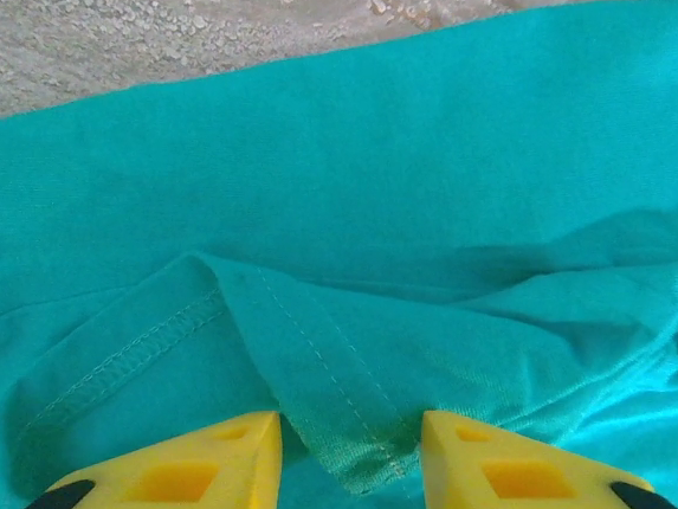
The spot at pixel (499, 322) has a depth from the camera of 0.095m.
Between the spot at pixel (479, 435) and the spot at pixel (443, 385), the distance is 0.014m.
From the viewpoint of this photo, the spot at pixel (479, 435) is 0.078m away.
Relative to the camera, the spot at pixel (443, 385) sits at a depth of 0.090m.
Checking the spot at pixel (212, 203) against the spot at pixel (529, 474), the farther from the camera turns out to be the spot at pixel (212, 203).
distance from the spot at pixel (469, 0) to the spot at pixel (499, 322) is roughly 0.092m
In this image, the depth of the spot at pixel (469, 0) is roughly 0.130m.
